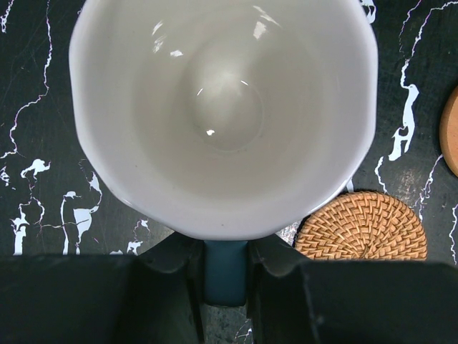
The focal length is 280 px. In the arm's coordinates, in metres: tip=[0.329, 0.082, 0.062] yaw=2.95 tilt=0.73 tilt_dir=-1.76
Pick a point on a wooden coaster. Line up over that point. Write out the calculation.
Wooden coaster: at (444, 134)
Where the gripper would land: (226, 210)
Error right in the picture: about 0.147 m
Error up in the picture: about 0.043 m
Picture right, in the arm's axes = (cos(yaw), sin(yaw)) = (cos(2.95), sin(2.95)) = (-0.982, 0.190)
Picture up, in the arm's axes = (-sin(yaw), cos(yaw)) = (-0.190, -0.982)
Move = error right * picture right + error up * picture up = 0.147 * (-0.982, 0.190) + 0.043 * (-0.190, -0.982) = (-0.153, -0.014) m
New position = tip + move = (0.329, 0.082) + (-0.153, -0.014) = (0.176, 0.068) m
Length of the move = sqrt((-0.153)^2 + (-0.014)^2) = 0.154 m
Lined up to begin with (within 0.02 m)? 0.154 >= 0.02, so no
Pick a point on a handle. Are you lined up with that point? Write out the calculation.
Handle: at (225, 282)
Where the gripper would land: (226, 210)
Error right in the picture: about 0.000 m
Error up in the picture: about -0.011 m
Picture right, in the arm's axes = (cos(yaw), sin(yaw)) = (cos(2.95), sin(2.95)) = (-0.982, 0.190)
Picture up, in the arm's axes = (-sin(yaw), cos(yaw)) = (-0.190, -0.982)
Move = error right * picture right + error up * picture up = 0.000 * (-0.982, 0.190) + (-0.011) * (-0.190, -0.982) = (0.002, 0.011) m
New position = tip + move = (0.329, 0.082) + (0.002, 0.011) = (0.331, 0.093) m
Length of the move = sqrt(0.002^2 + 0.011^2) = 0.011 m
Lined up (within 0.02 m)? 0.011 < 0.02, so yes
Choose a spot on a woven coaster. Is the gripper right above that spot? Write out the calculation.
Woven coaster: at (361, 225)
Where the gripper would land: (226, 210)
Error right in the picture: about 0.096 m
Error up in the picture: about -0.022 m
Picture right, in the arm's axes = (cos(yaw), sin(yaw)) = (cos(2.95), sin(2.95)) = (-0.982, 0.190)
Picture up, in the arm's axes = (-sin(yaw), cos(yaw)) = (-0.190, -0.982)
Move = error right * picture right + error up * picture up = 0.096 * (-0.982, 0.190) + (-0.022) * (-0.190, -0.982) = (-0.090, 0.040) m
New position = tip + move = (0.329, 0.082) + (-0.090, 0.040) = (0.239, 0.122) m
Length of the move = sqrt((-0.090)^2 + 0.040^2) = 0.098 m
Lined up (within 0.02 m)? 0.098 >= 0.02, so no
